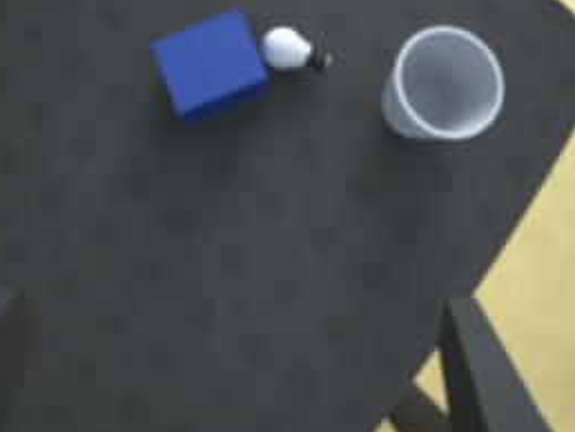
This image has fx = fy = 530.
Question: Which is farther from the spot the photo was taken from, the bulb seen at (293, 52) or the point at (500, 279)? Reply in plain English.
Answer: The point at (500, 279), by depth.

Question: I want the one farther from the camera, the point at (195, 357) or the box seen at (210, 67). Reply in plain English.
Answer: My answer is the point at (195, 357).

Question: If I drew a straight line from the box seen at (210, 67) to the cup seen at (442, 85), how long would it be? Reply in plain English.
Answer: Roughly 17.9 cm.

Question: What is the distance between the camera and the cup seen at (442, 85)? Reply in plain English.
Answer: 39.1 cm, roughly.

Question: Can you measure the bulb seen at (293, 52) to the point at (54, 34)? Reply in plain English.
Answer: Around 19.5 cm.

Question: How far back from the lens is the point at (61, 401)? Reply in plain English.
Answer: I'd say 38.5 cm.

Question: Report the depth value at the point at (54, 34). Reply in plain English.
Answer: About 38.3 cm.

